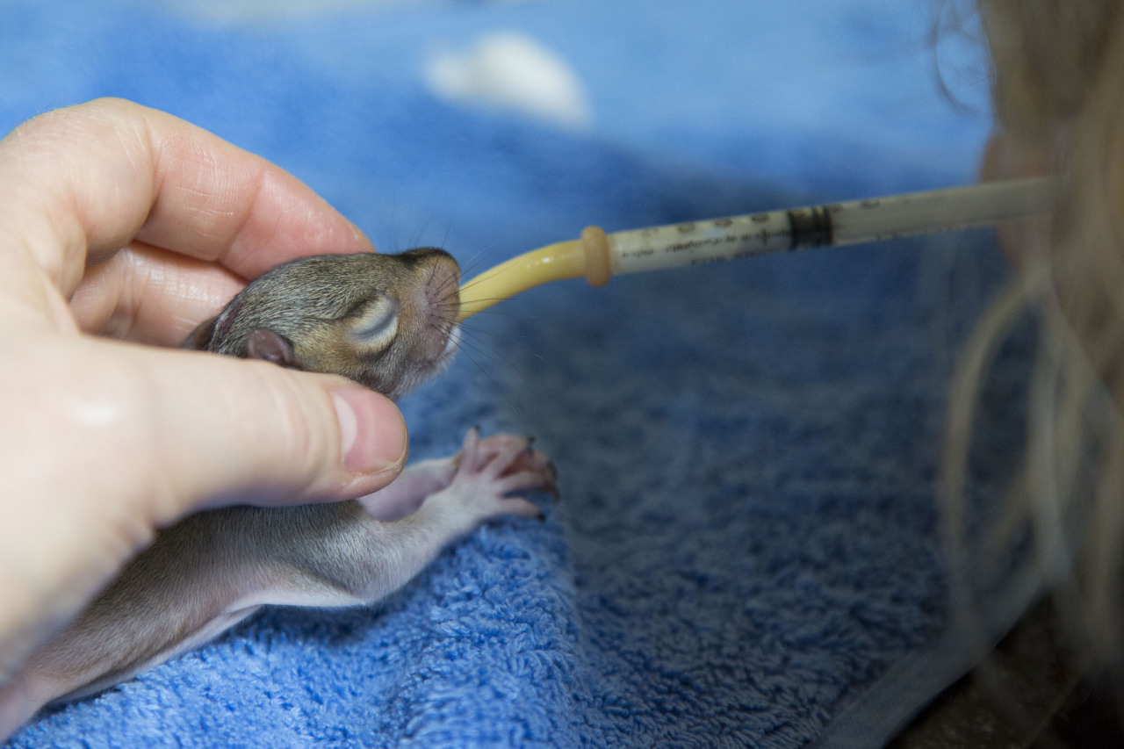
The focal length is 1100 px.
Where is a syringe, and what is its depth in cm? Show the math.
Location: (761, 235)
Edge pixels: (464, 284), (1058, 185)
Apparent size = √((1058 - 464)² + (284 - 185)²) = 602 px
Real size ≈ 9.6 cm
Distance from the camera = focal length · real size / apparent size = 1100 · 9.6 / 602 = 17.5 cm
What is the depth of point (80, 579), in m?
0.112
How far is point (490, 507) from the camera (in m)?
0.176
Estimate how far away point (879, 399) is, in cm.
23.4
